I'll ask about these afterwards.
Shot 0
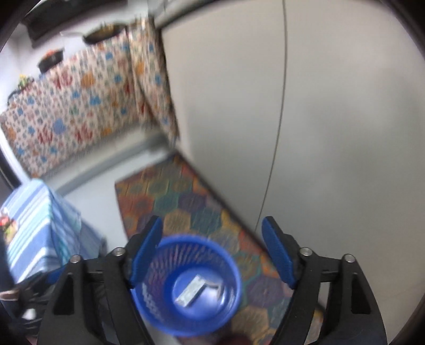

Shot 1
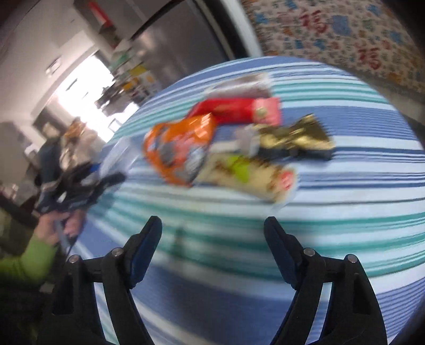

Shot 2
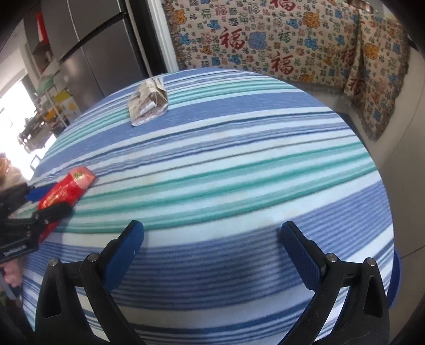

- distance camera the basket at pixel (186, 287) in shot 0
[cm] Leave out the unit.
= 44.1
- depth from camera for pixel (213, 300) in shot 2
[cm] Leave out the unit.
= 8.5
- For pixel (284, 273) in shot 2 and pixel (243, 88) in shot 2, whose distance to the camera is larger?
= pixel (243, 88) in shot 2
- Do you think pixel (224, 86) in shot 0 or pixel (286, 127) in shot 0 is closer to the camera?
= pixel (286, 127) in shot 0
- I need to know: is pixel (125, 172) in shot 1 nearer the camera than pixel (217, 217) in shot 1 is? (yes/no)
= no
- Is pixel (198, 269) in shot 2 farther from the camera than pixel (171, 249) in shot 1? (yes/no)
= no
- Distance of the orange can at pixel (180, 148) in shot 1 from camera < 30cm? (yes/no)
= yes
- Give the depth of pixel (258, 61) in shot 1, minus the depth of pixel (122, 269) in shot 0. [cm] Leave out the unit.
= 22.1
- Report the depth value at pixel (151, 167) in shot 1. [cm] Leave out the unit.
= 22.8
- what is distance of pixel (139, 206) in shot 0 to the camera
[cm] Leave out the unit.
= 75.2
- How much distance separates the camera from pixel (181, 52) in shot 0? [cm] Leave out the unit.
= 38.4
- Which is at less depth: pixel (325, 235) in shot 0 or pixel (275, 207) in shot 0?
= pixel (325, 235) in shot 0
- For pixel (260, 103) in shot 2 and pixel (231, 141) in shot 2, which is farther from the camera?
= pixel (260, 103) in shot 2
